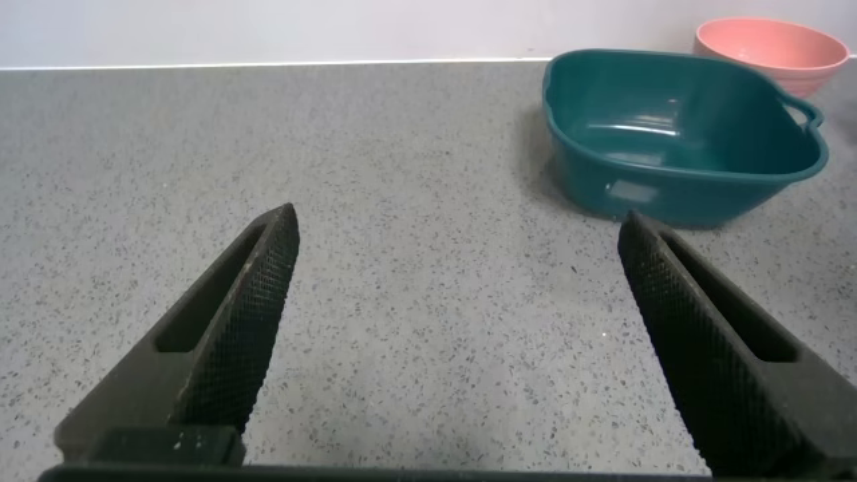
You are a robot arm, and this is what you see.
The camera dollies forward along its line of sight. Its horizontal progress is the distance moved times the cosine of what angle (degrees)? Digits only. 46
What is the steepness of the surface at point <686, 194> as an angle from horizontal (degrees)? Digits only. 73
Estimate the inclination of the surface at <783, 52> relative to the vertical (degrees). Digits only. 28
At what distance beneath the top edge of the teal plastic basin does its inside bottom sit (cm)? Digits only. 8.0
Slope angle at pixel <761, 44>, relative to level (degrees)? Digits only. 55
